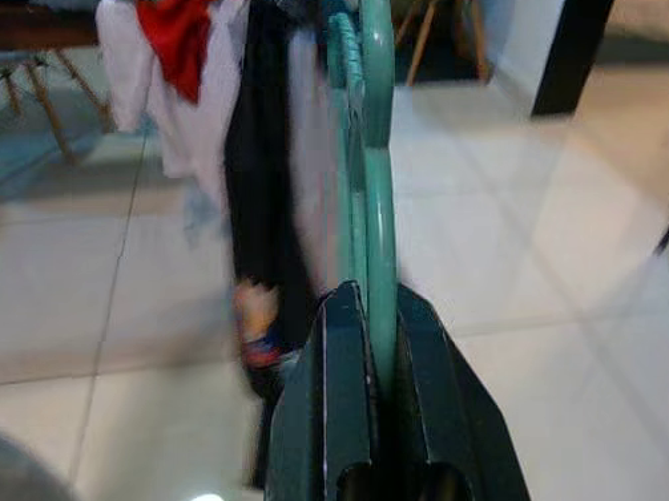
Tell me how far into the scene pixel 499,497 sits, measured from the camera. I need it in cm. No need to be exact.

Depth: 6 centimeters.

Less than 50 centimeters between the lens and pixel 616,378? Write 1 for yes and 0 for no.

0

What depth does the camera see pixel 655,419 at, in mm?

Maybe 978 millimeters.

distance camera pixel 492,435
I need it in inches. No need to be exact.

I'd say 3 inches.

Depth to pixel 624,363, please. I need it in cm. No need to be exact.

Maybe 108 centimeters.

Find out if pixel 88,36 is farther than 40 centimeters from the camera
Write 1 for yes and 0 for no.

1

